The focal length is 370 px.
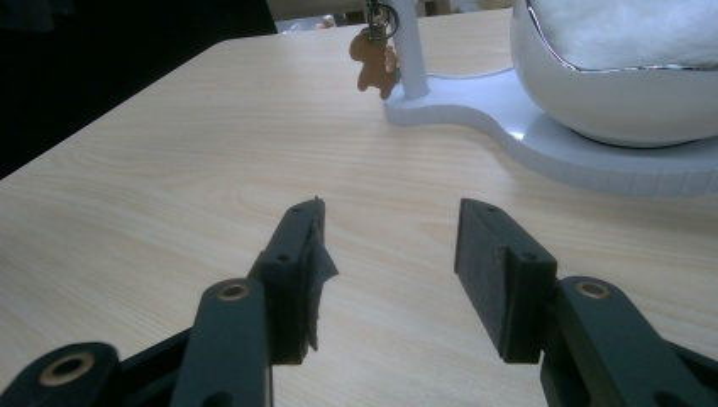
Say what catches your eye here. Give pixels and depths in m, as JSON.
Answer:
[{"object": "charm", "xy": [373, 60], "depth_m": 0.274}]

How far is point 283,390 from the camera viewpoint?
160mm

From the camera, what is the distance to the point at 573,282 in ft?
0.23

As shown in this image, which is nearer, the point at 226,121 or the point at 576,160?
the point at 576,160

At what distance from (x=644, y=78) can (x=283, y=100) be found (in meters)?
0.32

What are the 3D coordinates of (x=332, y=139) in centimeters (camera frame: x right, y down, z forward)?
(-2.1, -5.2, 30.6)

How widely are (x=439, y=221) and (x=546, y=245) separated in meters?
0.06

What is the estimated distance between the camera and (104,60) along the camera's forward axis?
87.6 centimetres

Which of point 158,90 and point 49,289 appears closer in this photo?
point 49,289

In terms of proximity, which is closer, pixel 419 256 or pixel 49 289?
pixel 419 256

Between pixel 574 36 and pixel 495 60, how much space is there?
180mm

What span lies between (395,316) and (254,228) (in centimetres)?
12.2

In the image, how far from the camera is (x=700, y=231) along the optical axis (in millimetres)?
161

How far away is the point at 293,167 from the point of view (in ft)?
0.96

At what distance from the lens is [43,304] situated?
25.0 cm

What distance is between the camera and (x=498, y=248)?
0.08 m

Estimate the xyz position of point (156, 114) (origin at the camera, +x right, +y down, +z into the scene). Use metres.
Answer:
(-0.258, -0.114, 0.469)

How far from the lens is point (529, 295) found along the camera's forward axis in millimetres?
72
